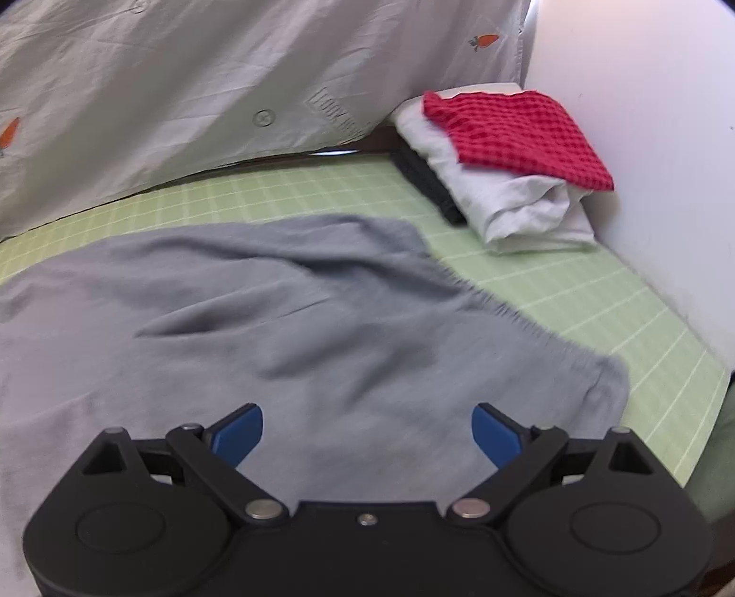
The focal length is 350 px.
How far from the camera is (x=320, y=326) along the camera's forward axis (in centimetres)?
24.4

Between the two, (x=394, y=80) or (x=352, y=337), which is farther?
(x=394, y=80)

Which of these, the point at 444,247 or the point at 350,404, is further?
the point at 444,247

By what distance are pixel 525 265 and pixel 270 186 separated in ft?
1.208

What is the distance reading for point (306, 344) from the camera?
24.1 cm

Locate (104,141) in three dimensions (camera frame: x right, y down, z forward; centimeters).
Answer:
(-39.7, -24.5, 38.9)

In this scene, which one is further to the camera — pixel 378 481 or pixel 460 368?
pixel 460 368

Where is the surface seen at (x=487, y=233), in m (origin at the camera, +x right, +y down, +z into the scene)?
(0.142, -0.079, 0.400)

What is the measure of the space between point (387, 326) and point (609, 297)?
33.2cm

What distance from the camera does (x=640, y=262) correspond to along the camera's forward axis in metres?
0.447

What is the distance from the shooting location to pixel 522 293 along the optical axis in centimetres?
36.6

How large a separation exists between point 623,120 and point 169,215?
2.269 ft

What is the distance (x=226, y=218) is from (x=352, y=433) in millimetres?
323

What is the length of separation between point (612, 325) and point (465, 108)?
1.206 feet

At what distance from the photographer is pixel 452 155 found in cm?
43.1

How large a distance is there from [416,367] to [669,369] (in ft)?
1.070

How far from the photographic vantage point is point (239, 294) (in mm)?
250

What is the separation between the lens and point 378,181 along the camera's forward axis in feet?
1.762

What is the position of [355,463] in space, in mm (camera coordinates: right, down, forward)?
(-7, 100, 200)

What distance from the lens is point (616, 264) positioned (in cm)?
46.0

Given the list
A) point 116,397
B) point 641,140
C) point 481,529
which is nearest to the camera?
point 481,529

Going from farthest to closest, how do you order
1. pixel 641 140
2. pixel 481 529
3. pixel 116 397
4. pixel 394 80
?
pixel 394 80 → pixel 641 140 → pixel 116 397 → pixel 481 529

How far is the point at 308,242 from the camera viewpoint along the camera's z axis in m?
0.321
